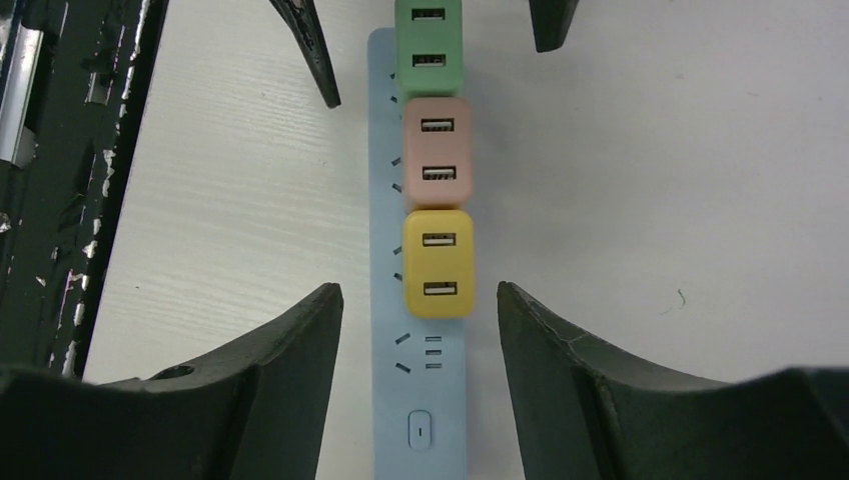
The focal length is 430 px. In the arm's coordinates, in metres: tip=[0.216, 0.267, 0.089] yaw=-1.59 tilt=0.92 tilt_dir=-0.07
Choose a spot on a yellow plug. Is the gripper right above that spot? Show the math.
Yellow plug: at (438, 244)
Where the gripper would land: (416, 288)
Error right in the picture ~ 0.009 m
Error up in the picture ~ 0.016 m
Picture right, in the arm's axes = (cos(yaw), sin(yaw)) = (cos(-1.59), sin(-1.59)) = (-0.019, -1.000)
Picture up, in the arm's axes = (-sin(yaw), cos(yaw)) = (1.000, -0.019)
Move = error right * picture right + error up * picture up = 0.009 * (-0.019, -1.000) + 0.016 * (1.000, -0.019) = (0.016, -0.009) m
Goal = tip + move = (0.216, 0.267) + (0.016, -0.009) = (0.232, 0.258) m
Distance to move = sqrt(0.016**2 + (-0.009)**2) = 0.018 m
Lined up (within 0.02 m)? 0.018 < 0.02, so yes
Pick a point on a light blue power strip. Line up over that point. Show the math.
Light blue power strip: at (416, 345)
Where the gripper would land: (416, 288)
Error right in the picture ~ 0.004 m
Error up in the picture ~ -0.030 m
Picture right, in the arm's axes = (cos(yaw), sin(yaw)) = (cos(-1.59), sin(-1.59)) = (-0.019, -1.000)
Picture up, in the arm's axes = (-sin(yaw), cos(yaw)) = (1.000, -0.019)
Move = error right * picture right + error up * picture up = 0.004 * (-0.019, -1.000) + (-0.030) * (1.000, -0.019) = (-0.030, -0.003) m
Goal = tip + move = (0.216, 0.267) + (-0.030, -0.003) = (0.186, 0.264) m
Distance to move = sqrt((-0.030)**2 + (-0.003)**2) = 0.030 m
Lined up before the move (within 0.02 m)? 0.030 >= 0.02, so no
